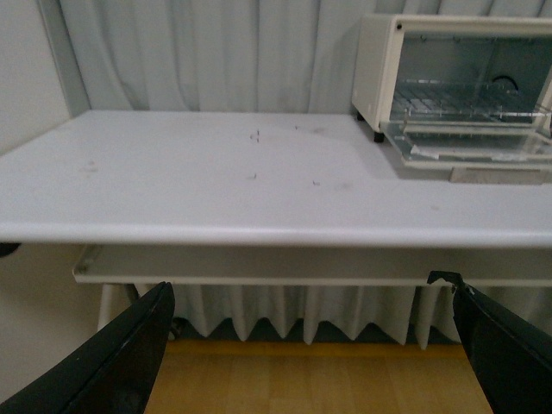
The distance between the lens and the spot at pixel <407, 128> is 21.3 in.
The distance between the lens and the spot at pixel <182, 22> is 26.6 in.
The spot at pixel <369, 159> sits 22.9 in from the camera.
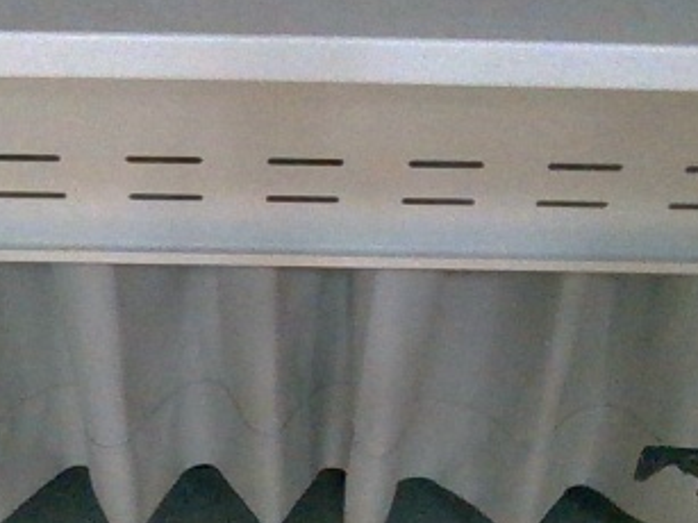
The distance between the lens and the spot at pixel <237, 374> is 29.8 in.
The distance between the lens and the spot at pixel <255, 435> is 30.2 in.
The spot at pixel <171, 330> sits 29.7 in from the camera.
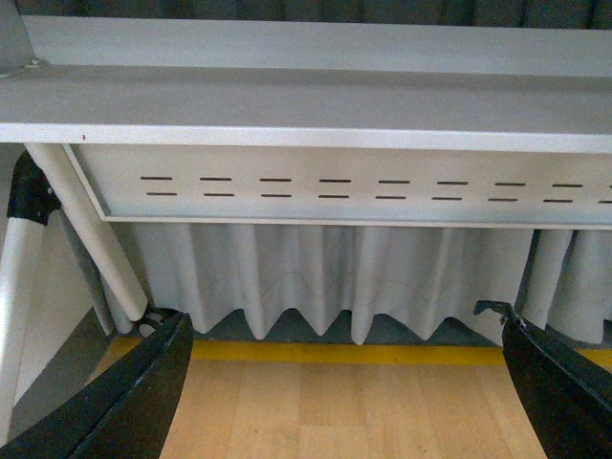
The distance between the lens and the spot at pixel <215, 402> is 27.9 in.
The distance between the lens and the spot at pixel <173, 235> is 27.4 in.
The spot at pixel <228, 262> sits 30.6 in from the camera.
